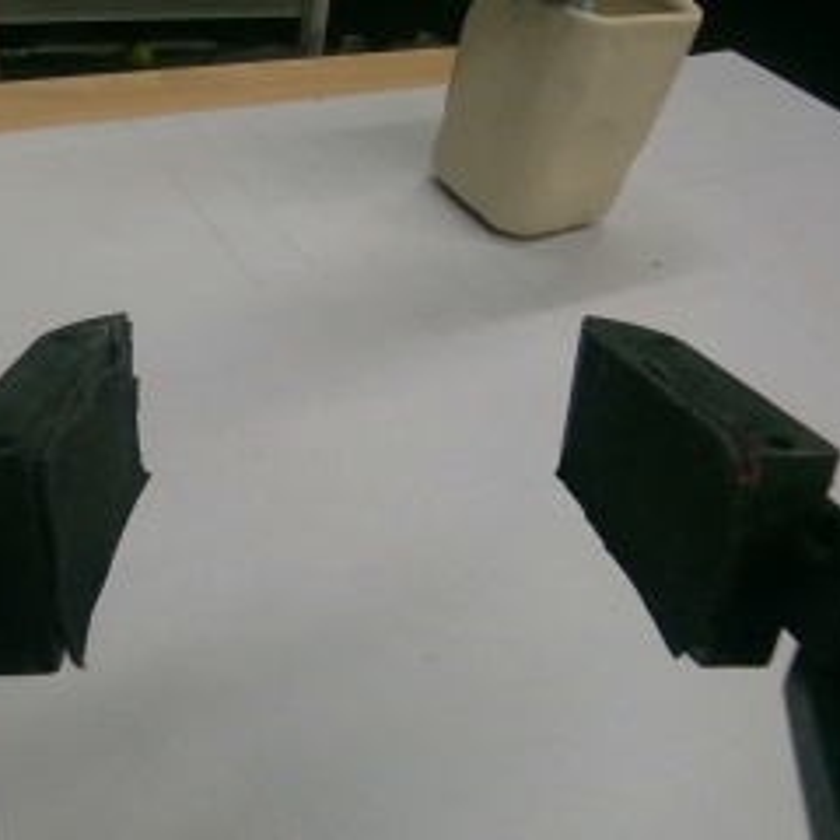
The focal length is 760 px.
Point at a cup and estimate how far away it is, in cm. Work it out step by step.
Pixel: (561, 113)
Opposite edges: (449, 81), (649, 131)
Apparent span = √((649 − 449)² + (131 − 81)²) = 206 px
Actual span ≈ 9.7 cm
Depth = focal length × actual span ÷ apparent span = 760 × 9.7 ÷ 206 = 35.8 cm
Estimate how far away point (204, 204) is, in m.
0.367
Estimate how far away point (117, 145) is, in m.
0.392
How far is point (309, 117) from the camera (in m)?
0.447
